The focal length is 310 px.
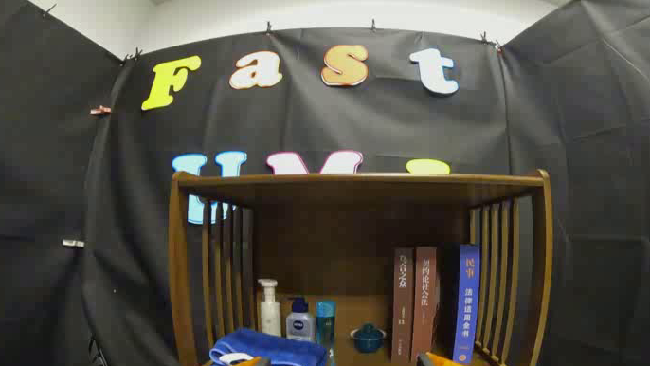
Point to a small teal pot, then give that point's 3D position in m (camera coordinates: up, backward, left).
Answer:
(368, 338), at (-0.362, -0.554, -0.086)

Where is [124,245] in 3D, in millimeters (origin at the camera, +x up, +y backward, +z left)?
(-266, -1126, 881)

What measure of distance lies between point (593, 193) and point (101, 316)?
79.26 inches

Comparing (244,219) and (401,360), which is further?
(244,219)

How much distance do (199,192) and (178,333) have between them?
0.876 ft

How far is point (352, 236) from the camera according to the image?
2.400 feet

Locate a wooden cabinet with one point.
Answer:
[532, 276]

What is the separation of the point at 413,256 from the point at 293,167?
0.746 m

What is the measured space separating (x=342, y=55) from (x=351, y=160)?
2.092 ft

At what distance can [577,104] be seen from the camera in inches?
33.46

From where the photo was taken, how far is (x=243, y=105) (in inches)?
51.72

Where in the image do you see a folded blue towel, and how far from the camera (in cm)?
(278, 357), 41.6 cm

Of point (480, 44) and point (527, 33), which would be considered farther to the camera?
point (480, 44)

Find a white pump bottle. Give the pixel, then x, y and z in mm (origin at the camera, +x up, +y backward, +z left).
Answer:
(269, 309), at (-297, -589, 120)

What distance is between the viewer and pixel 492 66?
1310 millimetres

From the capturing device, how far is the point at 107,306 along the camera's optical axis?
103.2 centimetres

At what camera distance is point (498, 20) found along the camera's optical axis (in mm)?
1463

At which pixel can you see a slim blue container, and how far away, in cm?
(325,323), 56.3 cm

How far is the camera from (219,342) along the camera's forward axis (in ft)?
1.406

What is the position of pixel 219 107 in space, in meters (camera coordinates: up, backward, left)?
(0.403, -1.316, 0.474)

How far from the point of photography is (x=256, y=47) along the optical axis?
1427 mm

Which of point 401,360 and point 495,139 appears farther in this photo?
point 495,139
